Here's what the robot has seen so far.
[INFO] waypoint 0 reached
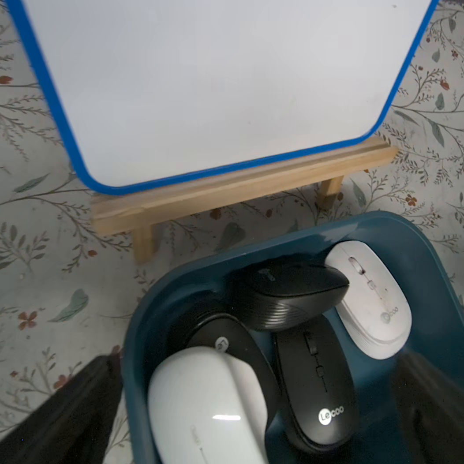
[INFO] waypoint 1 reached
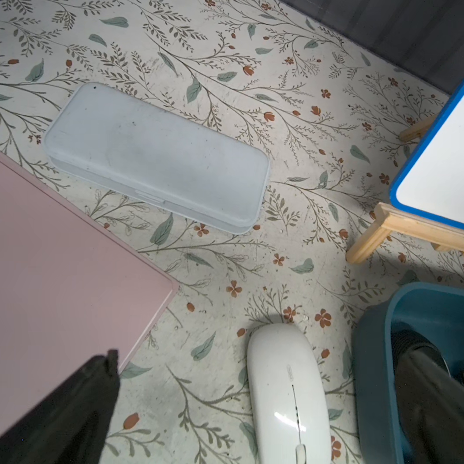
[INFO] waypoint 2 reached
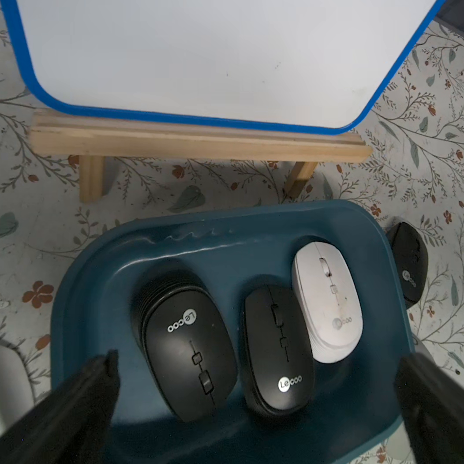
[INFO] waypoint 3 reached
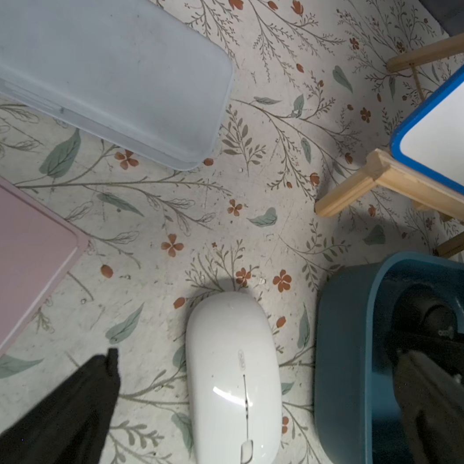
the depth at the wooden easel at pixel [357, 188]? 237 mm
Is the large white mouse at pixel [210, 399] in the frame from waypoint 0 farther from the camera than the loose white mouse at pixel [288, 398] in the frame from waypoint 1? no
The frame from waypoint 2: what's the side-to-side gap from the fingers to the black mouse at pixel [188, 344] left by 45 mm
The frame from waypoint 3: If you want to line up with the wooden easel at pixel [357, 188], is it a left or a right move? right
